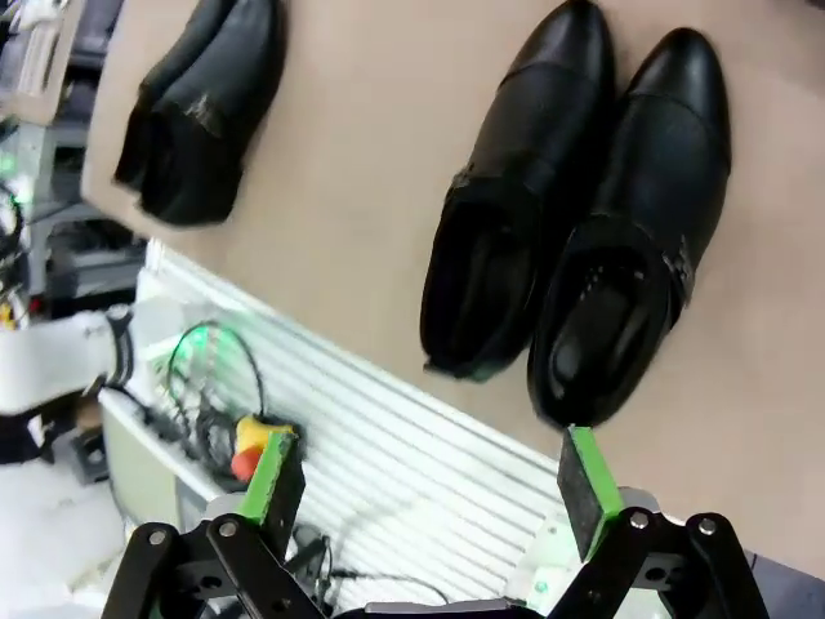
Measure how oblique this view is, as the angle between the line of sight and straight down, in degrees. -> about 30 deg
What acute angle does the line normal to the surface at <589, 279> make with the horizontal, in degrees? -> about 75 deg
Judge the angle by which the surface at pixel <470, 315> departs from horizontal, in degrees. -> about 17 deg
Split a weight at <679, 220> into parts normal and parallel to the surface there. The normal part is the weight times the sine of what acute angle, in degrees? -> about 42 deg
